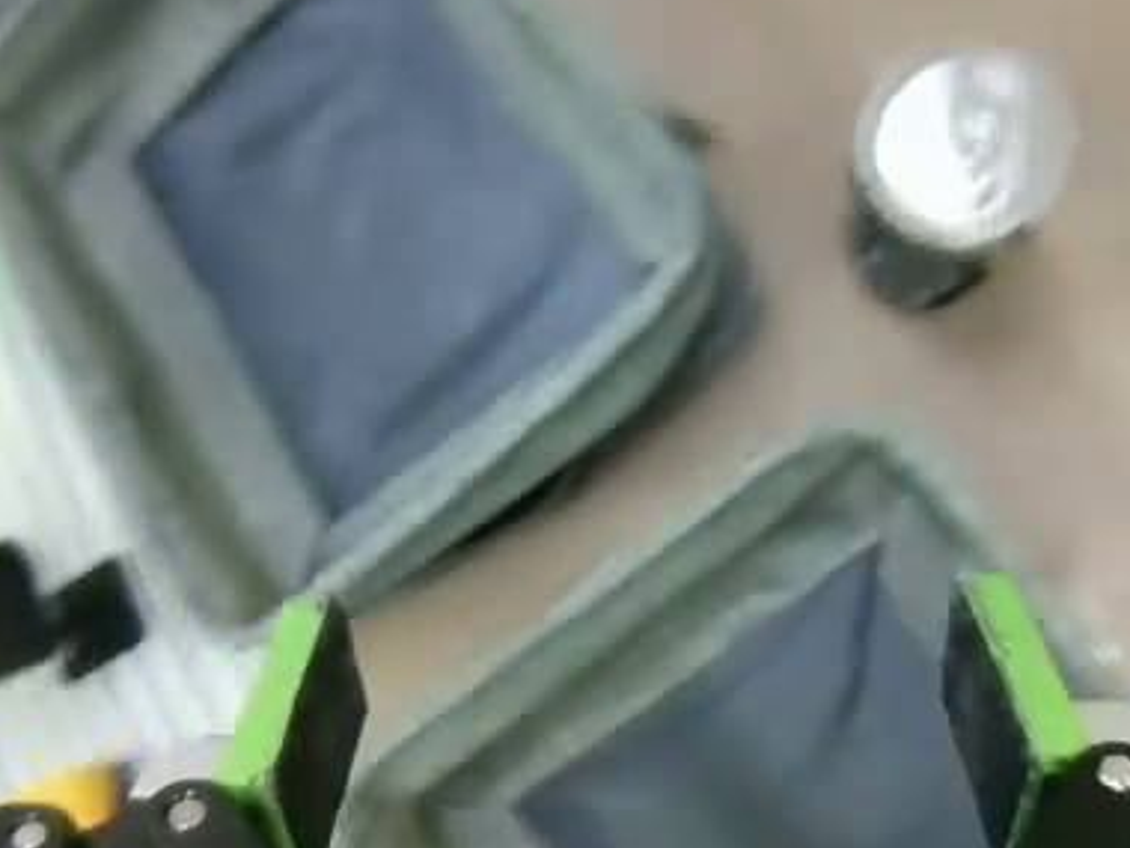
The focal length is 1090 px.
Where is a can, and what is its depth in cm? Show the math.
Pixel: (961, 150)
Edges: (876, 97), (1022, 237)
Apparent size = √((1022 − 876)² + (237 − 97)²) = 202 px
True size ≈ 5.4 cm
Distance from the camera = focal length × true size ÷ apparent size = 1090 × 5.4 ÷ 202 = 29.1 cm
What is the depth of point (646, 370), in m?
0.343
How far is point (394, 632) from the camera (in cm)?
40.9
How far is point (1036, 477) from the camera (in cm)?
36.5
